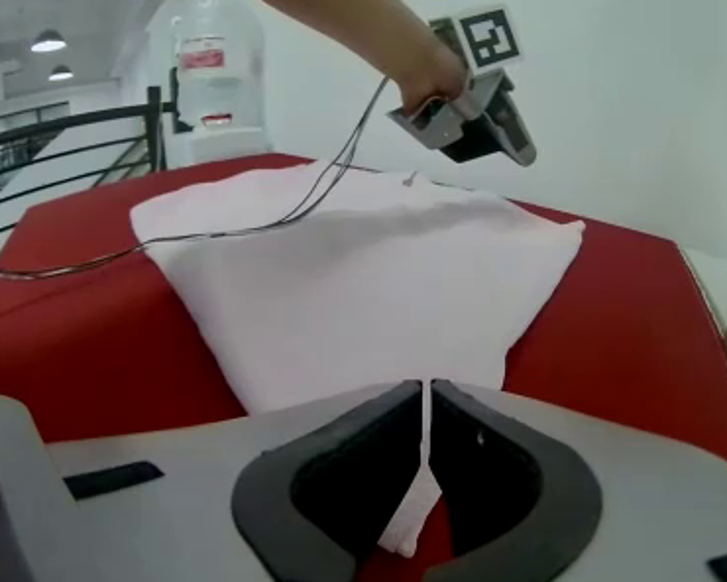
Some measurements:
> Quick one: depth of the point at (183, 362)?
19.4 cm
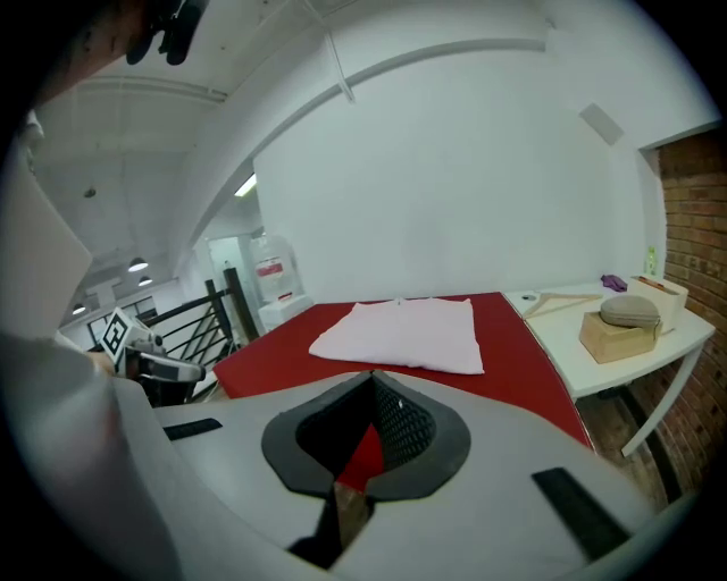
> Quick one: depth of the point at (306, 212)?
106.0 cm
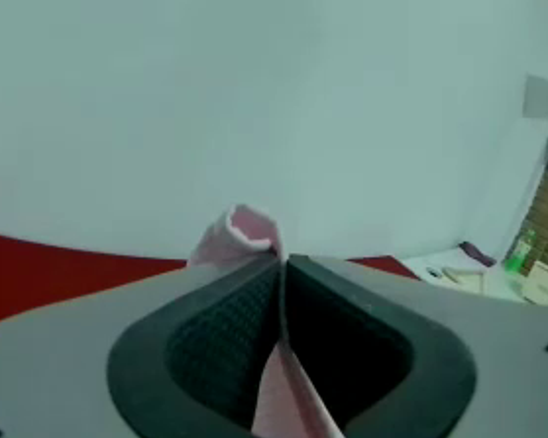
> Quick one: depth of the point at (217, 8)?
31.5 cm
